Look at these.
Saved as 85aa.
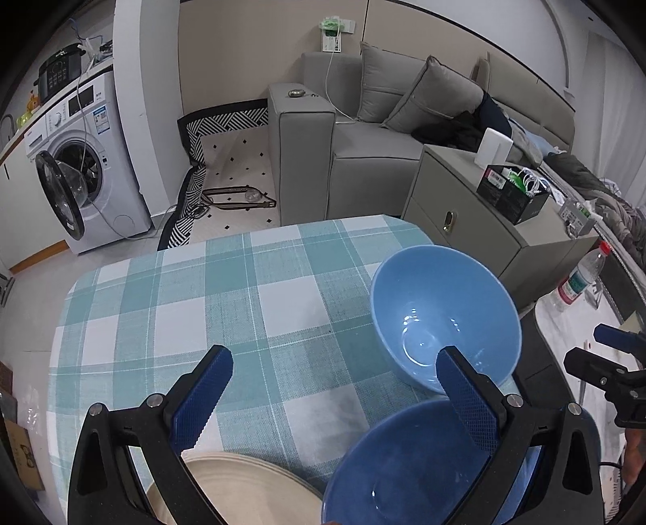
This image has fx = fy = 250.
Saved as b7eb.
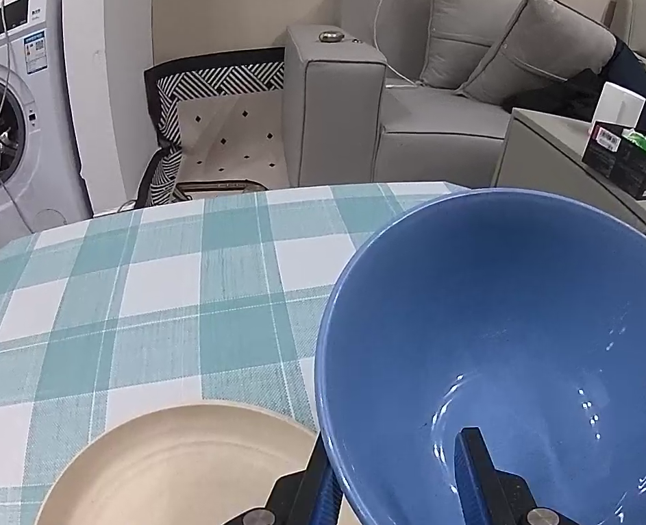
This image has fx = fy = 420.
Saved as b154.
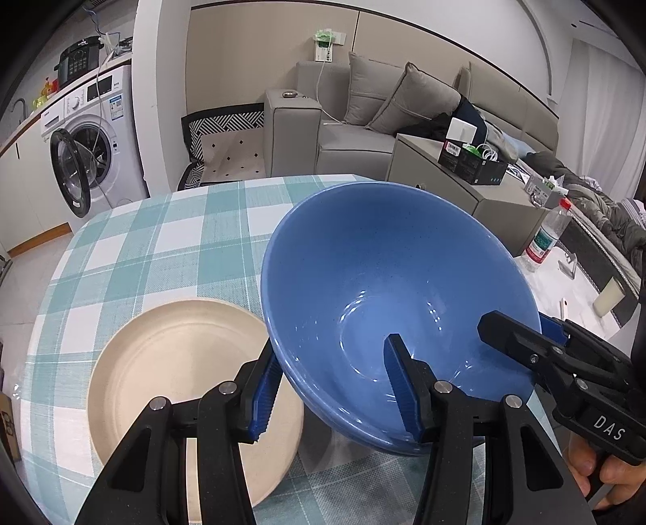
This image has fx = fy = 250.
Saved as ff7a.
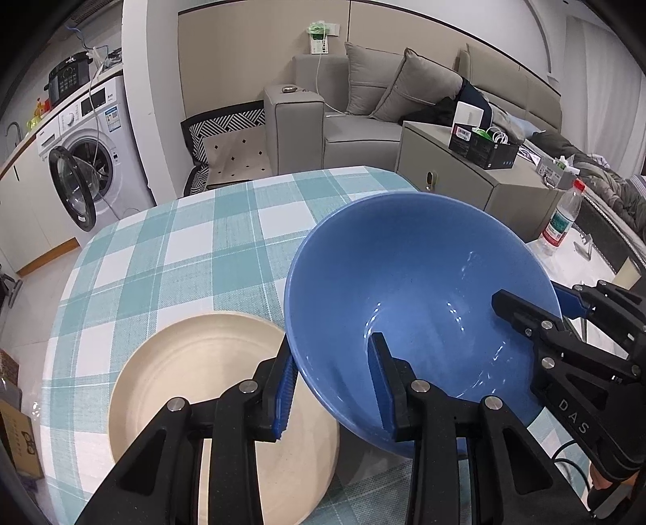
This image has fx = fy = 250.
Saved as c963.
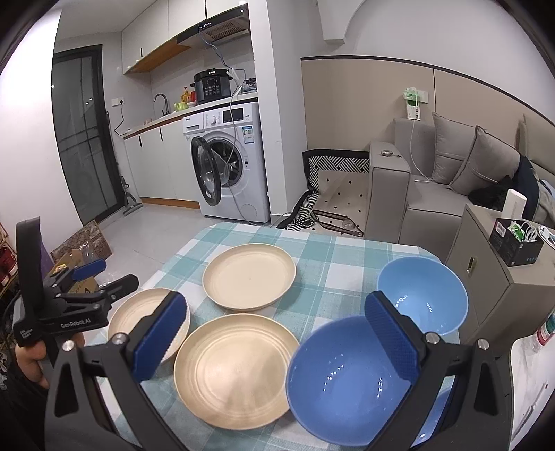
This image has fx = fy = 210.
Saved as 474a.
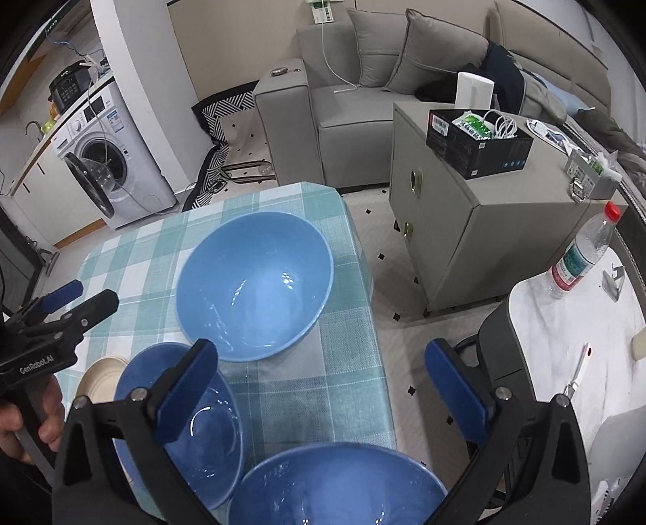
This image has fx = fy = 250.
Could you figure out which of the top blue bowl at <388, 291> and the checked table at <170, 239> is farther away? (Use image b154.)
The checked table sits farther back.
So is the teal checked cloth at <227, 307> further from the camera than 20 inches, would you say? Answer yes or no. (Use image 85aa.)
no
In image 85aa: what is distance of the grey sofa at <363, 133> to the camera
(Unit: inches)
I'd say 37.7 inches.
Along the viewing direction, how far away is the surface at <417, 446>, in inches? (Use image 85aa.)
About 6.7 inches from the camera.
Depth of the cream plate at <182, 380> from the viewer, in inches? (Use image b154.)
That's 7.2 inches.
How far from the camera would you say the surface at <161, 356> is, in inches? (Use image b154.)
Roughly 7.4 inches from the viewpoint.
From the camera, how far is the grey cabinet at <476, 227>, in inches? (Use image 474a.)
The camera is 13.1 inches from the grey cabinet at <476, 227>.
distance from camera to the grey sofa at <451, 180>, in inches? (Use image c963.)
About 38.8 inches from the camera.
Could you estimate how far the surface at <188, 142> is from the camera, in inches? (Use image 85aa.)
That's 43.7 inches.
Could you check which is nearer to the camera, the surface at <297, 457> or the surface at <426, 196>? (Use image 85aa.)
That's the surface at <297, 457>.
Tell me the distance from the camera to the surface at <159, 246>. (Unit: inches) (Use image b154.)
The camera is 11.7 inches from the surface at <159, 246>.
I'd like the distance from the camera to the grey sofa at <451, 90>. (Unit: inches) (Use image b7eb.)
About 52.1 inches.
